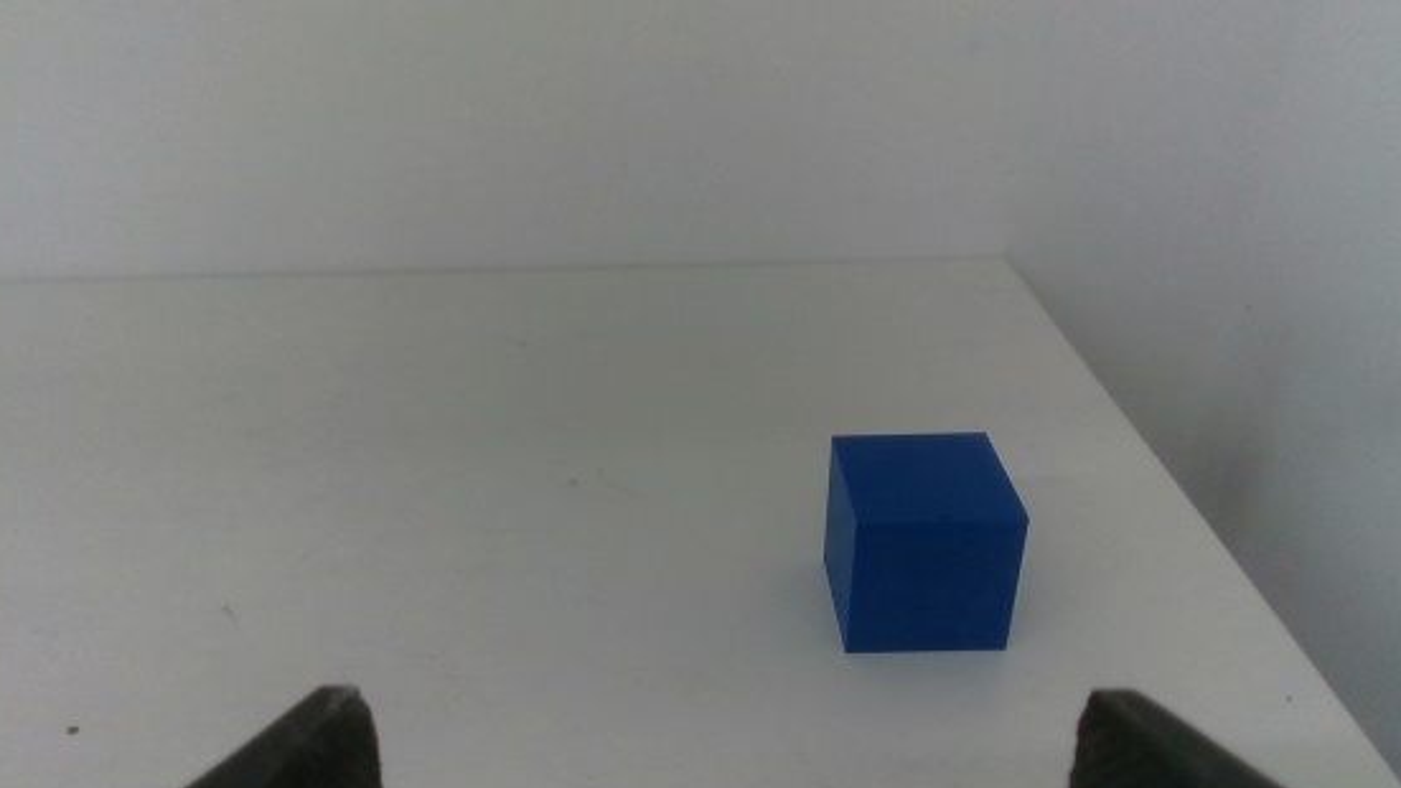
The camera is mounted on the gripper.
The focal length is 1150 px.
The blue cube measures 6.4 cm across.
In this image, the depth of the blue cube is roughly 34.4 cm.
